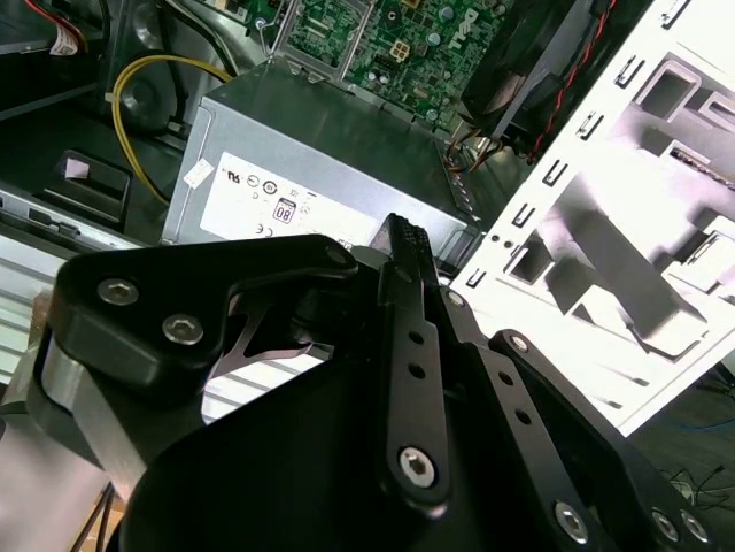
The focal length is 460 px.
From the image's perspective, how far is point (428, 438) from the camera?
0.222ft

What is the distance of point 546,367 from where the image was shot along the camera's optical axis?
0.108 meters

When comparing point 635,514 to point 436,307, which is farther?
point 436,307

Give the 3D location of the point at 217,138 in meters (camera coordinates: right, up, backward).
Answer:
(-0.066, 0.060, -0.201)

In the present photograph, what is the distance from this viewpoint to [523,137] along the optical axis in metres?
0.197

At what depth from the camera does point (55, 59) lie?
26.7 cm

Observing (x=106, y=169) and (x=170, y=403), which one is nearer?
(x=170, y=403)

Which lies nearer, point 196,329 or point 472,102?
point 196,329

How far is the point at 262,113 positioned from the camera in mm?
208

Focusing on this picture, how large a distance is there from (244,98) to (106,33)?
17.1 centimetres

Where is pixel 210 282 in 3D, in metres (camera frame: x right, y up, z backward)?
(-0.030, -0.002, -0.087)

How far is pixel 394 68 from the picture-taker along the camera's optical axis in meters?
0.308

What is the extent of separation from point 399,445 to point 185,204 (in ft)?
0.617

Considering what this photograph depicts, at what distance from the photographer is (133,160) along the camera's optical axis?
271mm

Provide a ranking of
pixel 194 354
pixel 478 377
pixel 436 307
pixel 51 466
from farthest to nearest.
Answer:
pixel 51 466
pixel 436 307
pixel 478 377
pixel 194 354

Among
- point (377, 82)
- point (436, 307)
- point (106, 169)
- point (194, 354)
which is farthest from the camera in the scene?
point (377, 82)

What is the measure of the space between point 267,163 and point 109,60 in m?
0.205

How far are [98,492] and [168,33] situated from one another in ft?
1.282

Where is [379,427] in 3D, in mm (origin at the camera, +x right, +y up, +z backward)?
(2, -22, -66)

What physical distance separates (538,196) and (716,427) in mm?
2093

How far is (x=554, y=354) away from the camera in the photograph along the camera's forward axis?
0.466 metres

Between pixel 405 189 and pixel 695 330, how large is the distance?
0.193 m

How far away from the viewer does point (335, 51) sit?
1.009 feet
